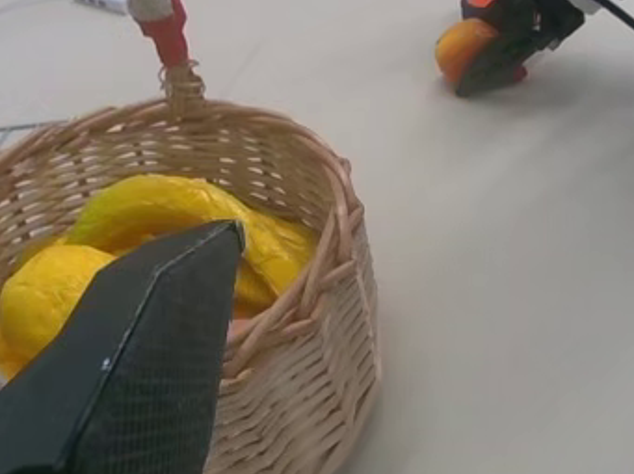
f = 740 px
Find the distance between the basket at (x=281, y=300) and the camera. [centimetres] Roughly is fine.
25

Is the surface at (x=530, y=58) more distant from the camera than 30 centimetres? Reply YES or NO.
YES

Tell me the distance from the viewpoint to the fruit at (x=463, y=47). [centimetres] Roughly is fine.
51

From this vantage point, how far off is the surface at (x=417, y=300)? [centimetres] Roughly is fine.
39

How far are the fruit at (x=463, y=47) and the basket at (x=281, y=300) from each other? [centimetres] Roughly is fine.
33

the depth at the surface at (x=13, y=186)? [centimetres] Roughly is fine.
35

